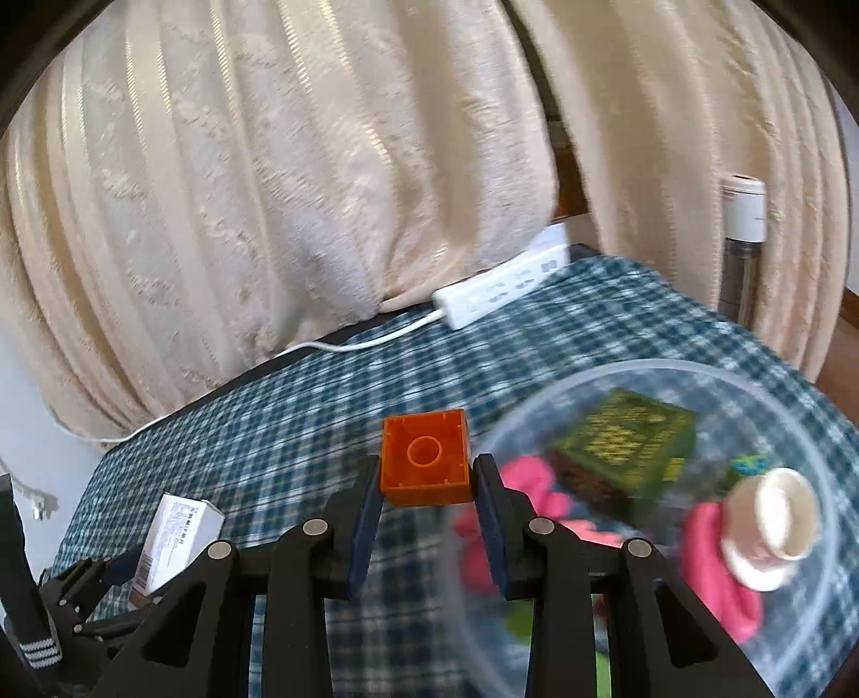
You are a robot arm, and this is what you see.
Where along the depth axis is the orange toy brick at pixel (424,449), counting from the camera? (in cm) Round it.

12 cm

Where along the depth axis is the white power strip at pixel (463,301), counting from the camera? (in cm) Round it.

37 cm

Where along the depth axis is the dark green box at pixel (618,459), counting from the camera? (in cm) Round it.

14 cm

I'd like to know the width of the orange toy brick at pixel (424,449). (in cm) Round it.

3 cm

